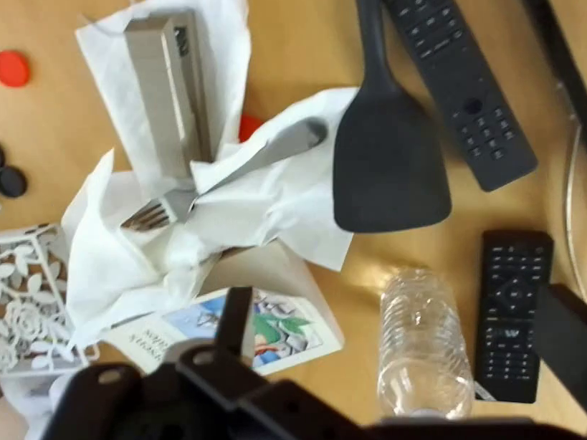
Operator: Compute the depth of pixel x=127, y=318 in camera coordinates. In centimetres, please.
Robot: 48.2
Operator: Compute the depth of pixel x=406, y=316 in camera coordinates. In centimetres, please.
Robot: 39.5
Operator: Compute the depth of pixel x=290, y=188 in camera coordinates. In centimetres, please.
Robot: 46.5
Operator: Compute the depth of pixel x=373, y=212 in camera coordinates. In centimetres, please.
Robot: 41.8
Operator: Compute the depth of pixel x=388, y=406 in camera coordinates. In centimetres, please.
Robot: 33.6
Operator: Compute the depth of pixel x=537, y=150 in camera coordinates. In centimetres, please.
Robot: 42.1
